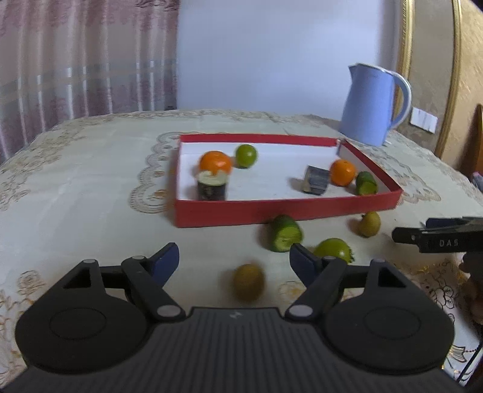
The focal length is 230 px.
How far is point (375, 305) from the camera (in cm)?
5.5
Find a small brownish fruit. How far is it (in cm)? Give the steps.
Location: (248, 282)
Opposite edges: (231, 282), (265, 282)
Span in the image = 265 - 231 = 34 px
Real span ~ 2.5 cm
Depth = focal length * real span / span in the image = 230 * 2.5 / 34 = 16.9 cm
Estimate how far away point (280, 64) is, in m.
1.018
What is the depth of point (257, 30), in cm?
94.7
